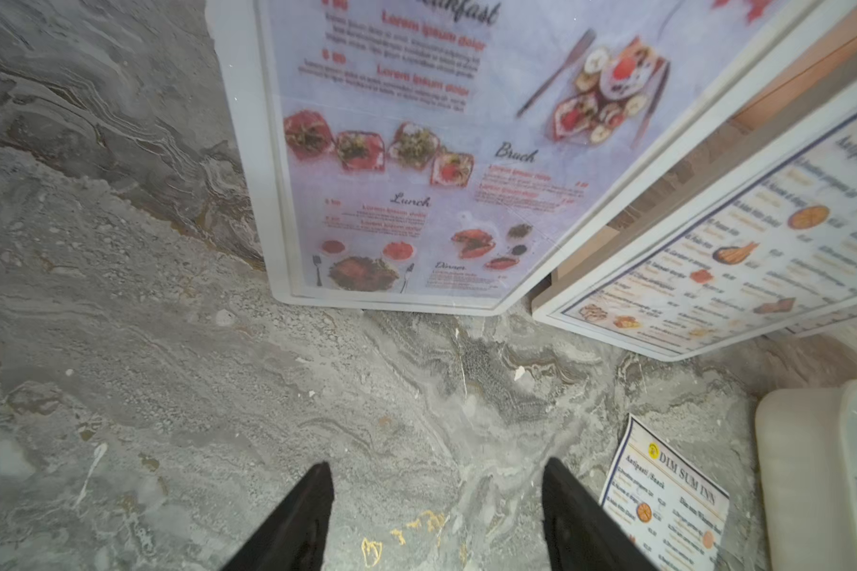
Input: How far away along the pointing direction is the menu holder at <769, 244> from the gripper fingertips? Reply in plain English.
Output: Approx. 0.11 metres.
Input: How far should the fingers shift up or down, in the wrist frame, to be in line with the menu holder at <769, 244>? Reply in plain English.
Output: Jog 0.03 metres up.
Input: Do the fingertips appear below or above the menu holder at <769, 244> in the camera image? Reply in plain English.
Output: In the camera image, the fingertips are below the menu holder at <769, 244>.
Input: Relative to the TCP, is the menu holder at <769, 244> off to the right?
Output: yes
